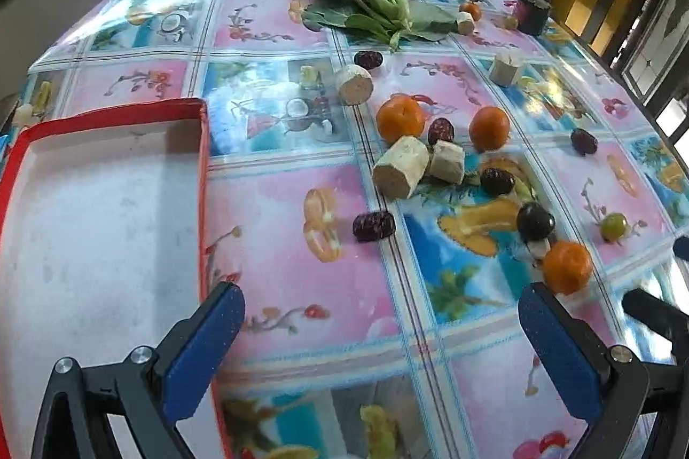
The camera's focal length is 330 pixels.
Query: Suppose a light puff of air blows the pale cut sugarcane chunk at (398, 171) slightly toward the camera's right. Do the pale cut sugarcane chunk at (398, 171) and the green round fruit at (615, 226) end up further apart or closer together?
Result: closer together
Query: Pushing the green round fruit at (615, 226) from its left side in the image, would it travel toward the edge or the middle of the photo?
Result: the edge
